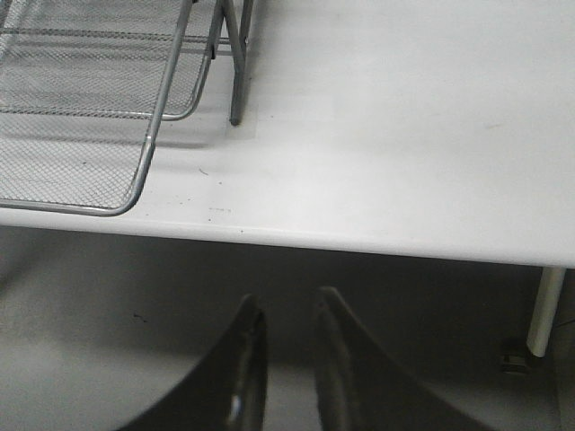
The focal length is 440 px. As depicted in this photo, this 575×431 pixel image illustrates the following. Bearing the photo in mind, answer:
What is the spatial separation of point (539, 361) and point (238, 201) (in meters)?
0.895

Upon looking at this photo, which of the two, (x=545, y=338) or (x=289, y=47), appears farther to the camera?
(x=545, y=338)

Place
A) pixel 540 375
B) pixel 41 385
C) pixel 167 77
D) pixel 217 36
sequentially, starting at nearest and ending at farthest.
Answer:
pixel 167 77
pixel 217 36
pixel 540 375
pixel 41 385

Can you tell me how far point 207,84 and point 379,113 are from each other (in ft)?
0.586

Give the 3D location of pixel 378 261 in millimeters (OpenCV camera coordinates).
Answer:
(219, 132, 1034)

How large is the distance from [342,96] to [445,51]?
0.384 ft

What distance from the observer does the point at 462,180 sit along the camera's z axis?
39.7 centimetres

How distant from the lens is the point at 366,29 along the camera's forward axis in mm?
476

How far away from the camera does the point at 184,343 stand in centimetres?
108.8

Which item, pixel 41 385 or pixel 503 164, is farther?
pixel 41 385

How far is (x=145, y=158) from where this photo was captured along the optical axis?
11.27 inches

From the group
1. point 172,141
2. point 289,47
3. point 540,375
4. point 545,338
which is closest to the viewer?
point 172,141

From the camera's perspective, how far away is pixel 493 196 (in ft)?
1.277

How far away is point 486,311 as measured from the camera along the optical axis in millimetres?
1030

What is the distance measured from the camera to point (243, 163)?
0.422 metres

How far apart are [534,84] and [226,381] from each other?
46.2 cm

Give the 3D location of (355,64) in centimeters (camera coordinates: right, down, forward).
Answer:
(7.3, -14.6, 45.9)

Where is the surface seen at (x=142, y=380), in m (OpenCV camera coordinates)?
(-0.339, 0.418, 1.064)

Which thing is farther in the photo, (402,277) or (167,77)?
(402,277)

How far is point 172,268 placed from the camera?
1160 mm

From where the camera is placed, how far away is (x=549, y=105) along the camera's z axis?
1.384 ft

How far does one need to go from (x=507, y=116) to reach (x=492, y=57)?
70 mm

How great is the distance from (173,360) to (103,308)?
23.7 cm
